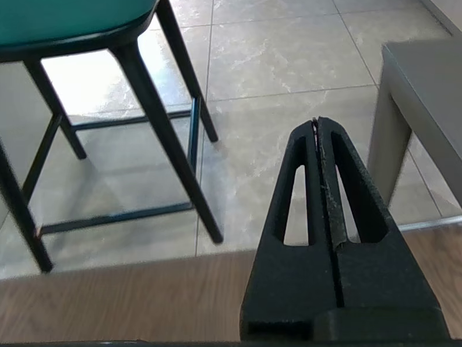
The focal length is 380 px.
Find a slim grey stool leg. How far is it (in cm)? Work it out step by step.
Pixel: (391, 130)
Edge pixels: (371, 136), (408, 142)
Size in pixels = √((408 − 371)² + (142 − 136)²) = 37 px
Actual size ≈ 5.0 cm
Distance from the camera = focal length × actual size / size in pixels = 380 × 5.0 / 37 = 51.4 cm
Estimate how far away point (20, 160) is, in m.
1.044
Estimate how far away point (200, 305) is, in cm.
78.6
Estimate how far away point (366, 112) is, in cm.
122.4
